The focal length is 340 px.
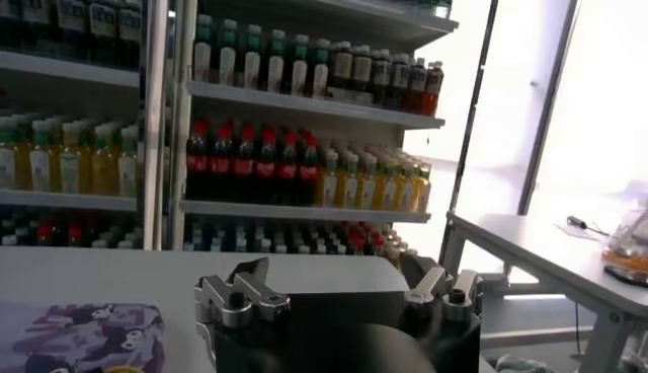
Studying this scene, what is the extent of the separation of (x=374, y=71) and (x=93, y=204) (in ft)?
3.147

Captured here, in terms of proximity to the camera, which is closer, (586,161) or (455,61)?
(455,61)

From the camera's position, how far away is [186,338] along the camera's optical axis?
34.9cm

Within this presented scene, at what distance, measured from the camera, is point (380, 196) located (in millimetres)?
1202

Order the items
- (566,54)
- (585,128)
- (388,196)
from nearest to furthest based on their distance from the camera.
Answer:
(388,196), (566,54), (585,128)

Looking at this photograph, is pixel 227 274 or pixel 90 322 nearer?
pixel 90 322

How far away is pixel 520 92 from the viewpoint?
1.931 m

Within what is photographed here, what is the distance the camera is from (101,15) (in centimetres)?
91.0

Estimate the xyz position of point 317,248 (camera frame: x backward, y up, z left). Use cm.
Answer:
(-118.0, -20.4, 3.7)

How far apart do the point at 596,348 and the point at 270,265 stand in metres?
0.658

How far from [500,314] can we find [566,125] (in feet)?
4.080

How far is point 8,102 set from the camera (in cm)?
112.7

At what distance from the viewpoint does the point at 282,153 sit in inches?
43.00

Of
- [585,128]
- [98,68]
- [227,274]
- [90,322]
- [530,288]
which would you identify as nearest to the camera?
[90,322]

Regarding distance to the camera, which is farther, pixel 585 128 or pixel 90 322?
pixel 585 128

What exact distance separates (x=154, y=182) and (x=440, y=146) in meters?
1.398

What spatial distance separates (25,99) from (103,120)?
32.4 centimetres

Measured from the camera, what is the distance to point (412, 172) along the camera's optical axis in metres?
1.218

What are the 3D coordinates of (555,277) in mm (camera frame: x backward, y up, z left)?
(-732, -190, -501)

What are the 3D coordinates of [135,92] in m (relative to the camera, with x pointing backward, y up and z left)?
(-1.236, 0.363, 0.715)

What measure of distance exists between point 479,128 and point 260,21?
131.9 cm

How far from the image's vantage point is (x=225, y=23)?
101.0 centimetres

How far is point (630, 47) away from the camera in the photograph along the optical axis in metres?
2.032
